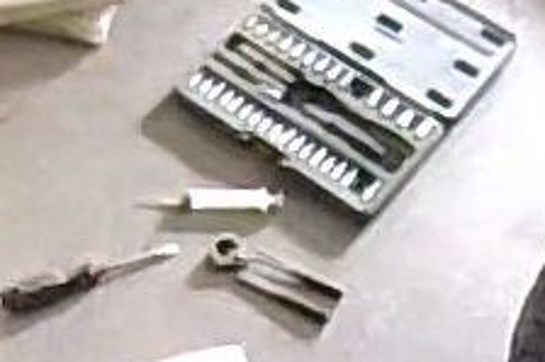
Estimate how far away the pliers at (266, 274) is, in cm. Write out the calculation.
Edge pixels: (209, 245), (337, 307)
True span across the view: about 16.2 cm
Span in the image = sqrt((337 - 209)^2 + (307 - 245)^2) = 142 px
Focal length: about 1370 px
Distance from the camera = focal length * true span / span in the image = 1370 * 16.2 / 142 = 156.3 cm
